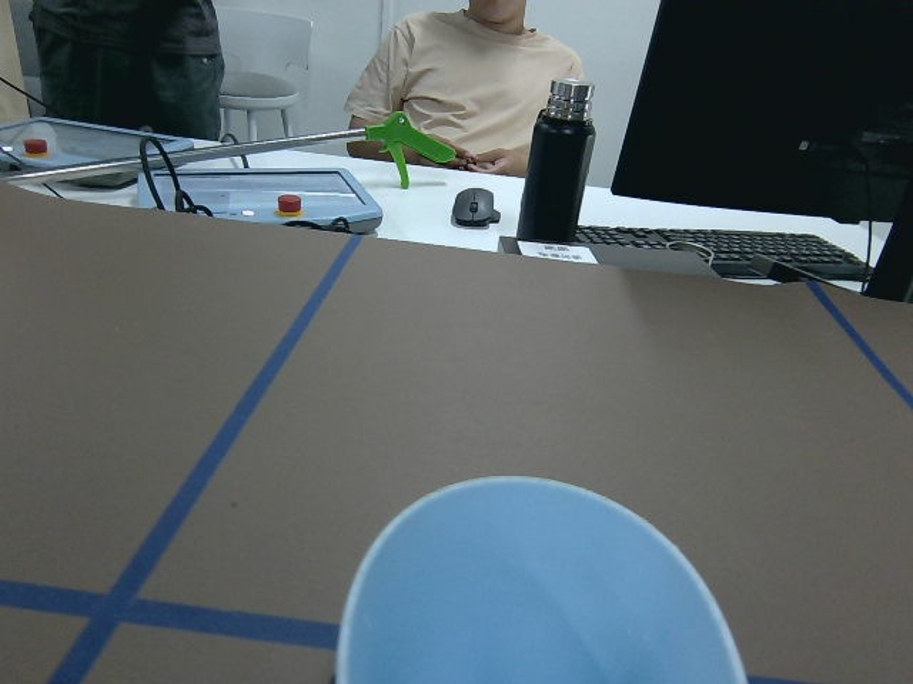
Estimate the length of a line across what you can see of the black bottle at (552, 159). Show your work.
Physical span ~ 6.7 cm
Opposite edges: (529, 156), (588, 166)
Span in pixels = sqrt((588 - 529)**2 + (166 - 156)**2) = 60 px
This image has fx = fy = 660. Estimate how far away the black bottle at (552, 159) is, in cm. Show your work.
Depth = focal length * physical span / span in pixels = 660 * 6.7 / 60 = 73.7 cm
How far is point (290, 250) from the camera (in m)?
0.538
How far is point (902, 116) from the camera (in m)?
0.639
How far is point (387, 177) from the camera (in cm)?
113.7
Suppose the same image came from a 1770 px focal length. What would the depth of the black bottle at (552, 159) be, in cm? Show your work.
Depth = focal length * physical span / span in pixels = 1770 * 6.7 / 60 = 197.7 cm
